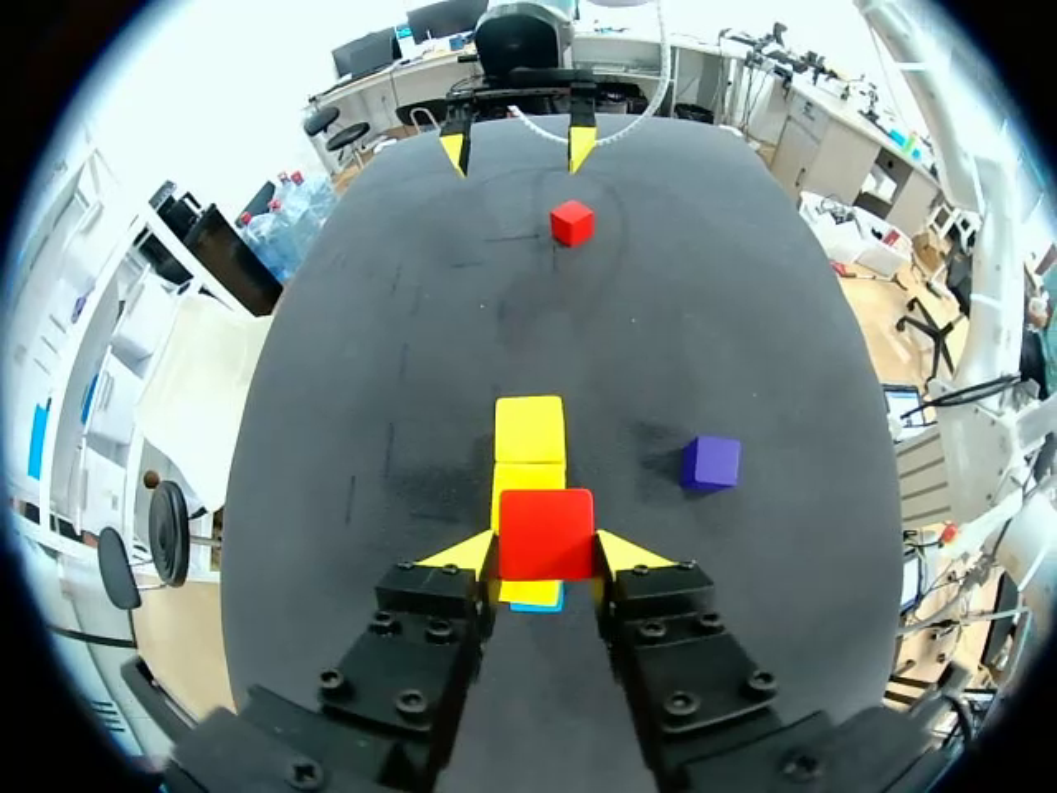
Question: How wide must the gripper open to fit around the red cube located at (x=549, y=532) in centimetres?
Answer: 3.1 centimetres

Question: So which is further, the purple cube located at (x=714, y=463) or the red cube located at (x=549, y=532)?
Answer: the purple cube

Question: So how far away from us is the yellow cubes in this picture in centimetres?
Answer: 15.3 centimetres

